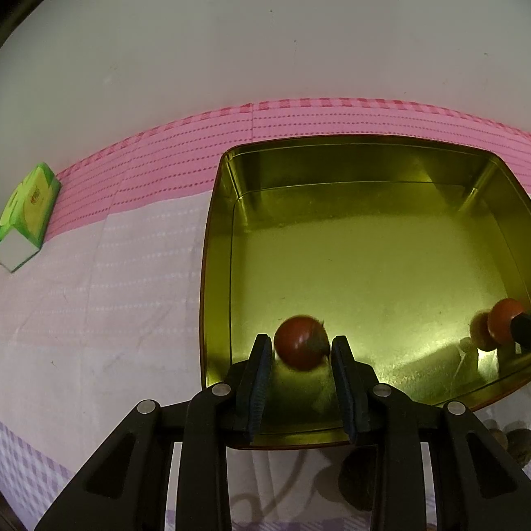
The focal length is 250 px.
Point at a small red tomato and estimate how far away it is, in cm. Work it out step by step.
Pixel: (301, 341)
Edges: (291, 317), (311, 370)
Size in pixels = sqrt((311 - 291)^2 + (370 - 317)^2) = 57 px
Actual size: about 2.6 cm
Depth = focal length * actual size / size in pixels = 250 * 2.6 / 57 = 11.4 cm
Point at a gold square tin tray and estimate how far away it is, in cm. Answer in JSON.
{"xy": [380, 262], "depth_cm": 16.5}
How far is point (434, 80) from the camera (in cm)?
22.8
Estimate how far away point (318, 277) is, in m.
0.16
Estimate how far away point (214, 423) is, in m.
0.06
